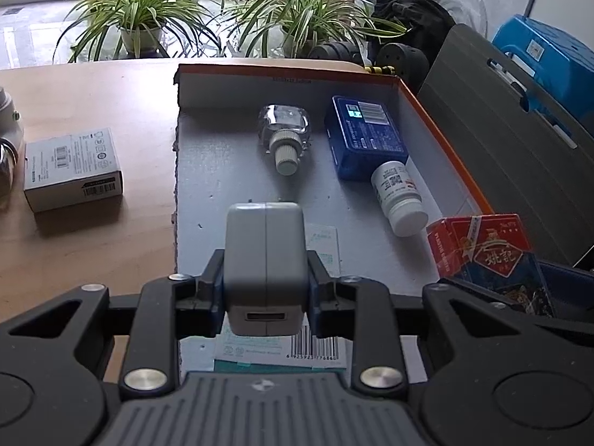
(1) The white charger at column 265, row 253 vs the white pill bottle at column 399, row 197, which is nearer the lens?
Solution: white charger
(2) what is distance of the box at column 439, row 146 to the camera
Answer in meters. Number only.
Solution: 0.33
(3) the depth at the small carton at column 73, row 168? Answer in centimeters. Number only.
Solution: 27
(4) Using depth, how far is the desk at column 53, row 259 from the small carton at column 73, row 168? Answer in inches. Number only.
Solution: 3
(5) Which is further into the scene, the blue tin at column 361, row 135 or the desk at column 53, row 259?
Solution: blue tin
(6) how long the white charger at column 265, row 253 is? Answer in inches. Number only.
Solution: 2
